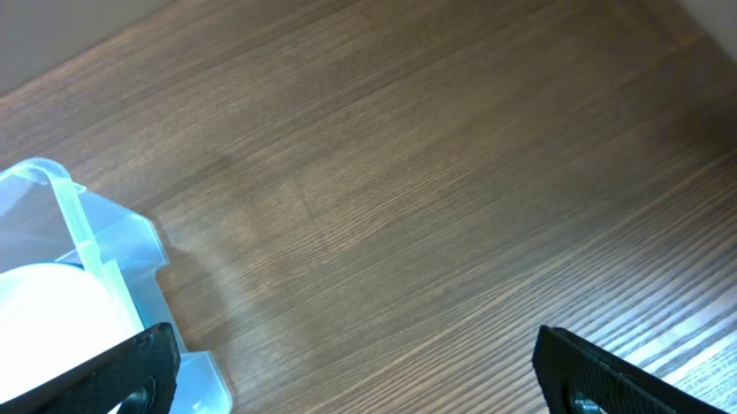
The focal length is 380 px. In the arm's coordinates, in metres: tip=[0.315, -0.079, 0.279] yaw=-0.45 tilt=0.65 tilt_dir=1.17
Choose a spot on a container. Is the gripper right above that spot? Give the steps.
Container: pixel (75, 237)
Where the gripper would land: (376, 303)
Gap right in the picture ≈ -0.222 m
Gap up in the picture ≈ 0.048 m
Picture right, in the arm's axes = (cos(yaw), sin(yaw)) = (cos(-0.45), sin(-0.45)) = (0.900, -0.435)
Picture up, in the arm's axes = (-sin(yaw), cos(yaw)) = (0.435, 0.900)
Move = gap right × picture right + gap up × picture up = -0.222 × (0.900, -0.435) + 0.048 × (0.435, 0.900) = (-0.179, 0.140) m
Target = tip + move = (0.315, -0.079) + (-0.179, 0.140) = (0.136, 0.061) m
Distance to move = √((-0.179)² + 0.140²) = 0.227 m
Lined up (within 0.02 m)? 0.227 ≥ 0.02, so no
